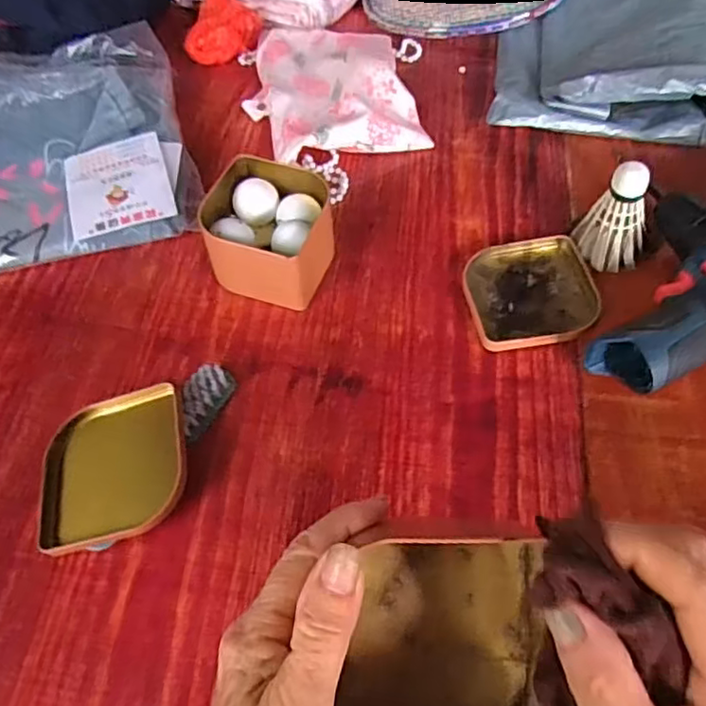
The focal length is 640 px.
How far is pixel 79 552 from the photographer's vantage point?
411 mm

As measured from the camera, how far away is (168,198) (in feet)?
1.854

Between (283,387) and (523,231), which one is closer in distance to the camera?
(283,387)

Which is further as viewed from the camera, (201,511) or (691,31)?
(691,31)

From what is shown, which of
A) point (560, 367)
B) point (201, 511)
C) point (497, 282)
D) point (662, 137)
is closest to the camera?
point (201, 511)

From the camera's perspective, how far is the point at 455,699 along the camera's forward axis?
28.1 centimetres

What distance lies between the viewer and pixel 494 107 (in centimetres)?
63.3

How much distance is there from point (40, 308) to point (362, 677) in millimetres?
402

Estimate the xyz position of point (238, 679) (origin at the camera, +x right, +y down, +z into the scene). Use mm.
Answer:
(-41, 116, 226)

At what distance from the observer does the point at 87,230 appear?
55.1 centimetres

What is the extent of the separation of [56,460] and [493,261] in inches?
14.66

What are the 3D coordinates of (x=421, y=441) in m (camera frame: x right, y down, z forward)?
(0.049, 0.063, 0.450)

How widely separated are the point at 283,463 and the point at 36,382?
0.675ft

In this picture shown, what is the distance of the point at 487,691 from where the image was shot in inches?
11.01

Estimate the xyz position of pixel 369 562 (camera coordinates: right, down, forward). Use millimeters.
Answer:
(8, 96, 290)

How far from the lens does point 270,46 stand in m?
0.699

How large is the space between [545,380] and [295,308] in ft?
0.664

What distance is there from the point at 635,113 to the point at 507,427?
1.193ft

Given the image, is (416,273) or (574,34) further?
(574,34)

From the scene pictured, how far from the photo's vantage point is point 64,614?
392 mm

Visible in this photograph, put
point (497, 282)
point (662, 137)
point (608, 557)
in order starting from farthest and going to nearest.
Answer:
point (662, 137) > point (497, 282) > point (608, 557)

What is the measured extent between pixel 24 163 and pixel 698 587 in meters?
0.639

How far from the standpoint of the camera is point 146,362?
1.633ft
